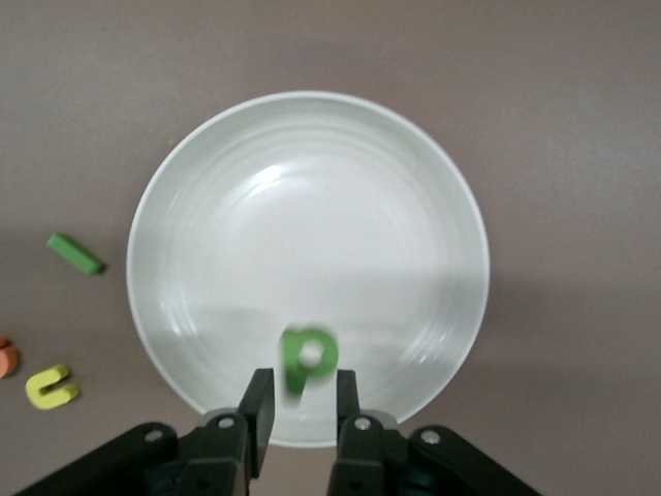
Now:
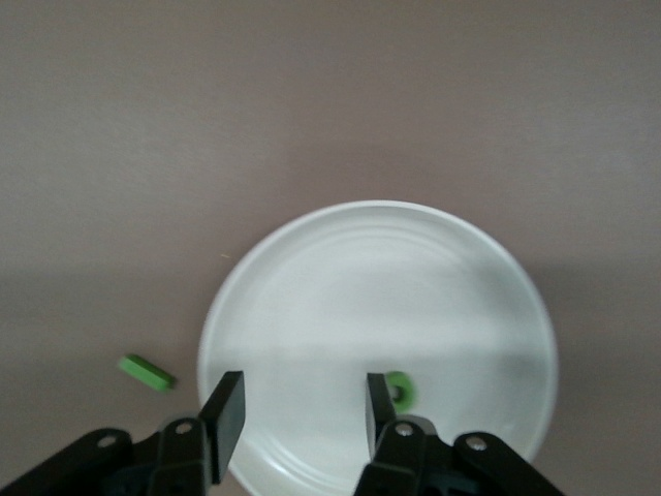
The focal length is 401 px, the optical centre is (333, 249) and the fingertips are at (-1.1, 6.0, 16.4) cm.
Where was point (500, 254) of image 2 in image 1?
[450, 169]
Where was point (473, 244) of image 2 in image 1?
[426, 158]
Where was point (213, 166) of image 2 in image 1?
[166, 42]
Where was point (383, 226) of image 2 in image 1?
[338, 128]
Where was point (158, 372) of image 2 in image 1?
[88, 255]
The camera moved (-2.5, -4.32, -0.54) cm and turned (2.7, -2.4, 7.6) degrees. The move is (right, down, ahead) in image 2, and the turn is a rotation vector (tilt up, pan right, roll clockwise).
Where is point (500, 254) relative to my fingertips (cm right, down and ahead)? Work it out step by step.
Match in image 1: (450, 169)
Lens distortion: small
Corrected for the turn = (450, 169) rotated by (-2.7, 2.4, -7.6) degrees = (457, 172)
Shift in y = 172 - 254 = -82 px
Pixels from centre = 172 - 249 = -77 px
Depth = (focal length * move down - pixels from centre * move ahead) / shift = (401 * (-4.32) - (-77) * (-0.54)) / (-82) = (-1732.32 - 41.58) / (-82) = -1773.9 / (-82) = 21.6 cm
Right of the camera = (x - centre x) * depth / focal length = (500 - 333) * 21.6 / 401 = 9.0 cm
Down from the camera = (y - centre y) * depth / focal length = (254 - 249) * 21.6 / 401 = 0.3 cm
Offset = (right, down, depth) - fingertips = (9.0, 0.3, 21.6) - (-1.1, 6.0, 16.4) = (10.1, -5.7, 5.2) cm
Is that point where the fingertips would close? no
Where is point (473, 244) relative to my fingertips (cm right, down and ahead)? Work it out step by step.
Match in image 1: (426, 158)
Lens distortion: small
Corrected for the turn = (426, 158) rotated by (-2.7, 2.4, -7.6) degrees = (431, 164)
Shift in y = 164 - 244 = -80 px
Pixels from centre = 164 - 249 = -85 px
Depth = (focal length * move down - pixels from centre * move ahead) / shift = (401 * (-4.32) - (-85) * (-0.54)) / (-80) = (-1732.32 - 45.9) / (-80) = -1778.22 / (-80) = 22.2 cm
Right of the camera = (x - centre x) * depth / focal length = (473 - 333) * 22.2 / 401 = 7.8 cm
Down from the camera = (y - centre y) * depth / focal length = (244 - 249) * 22.2 / 401 = -0.3 cm
Offset = (right, down, depth) - fingertips = (7.8, -0.3, 22.2) - (-1.1, 6.0, 16.4) = (8.9, -6.3, 5.8) cm
Is that point where the fingertips would close? no
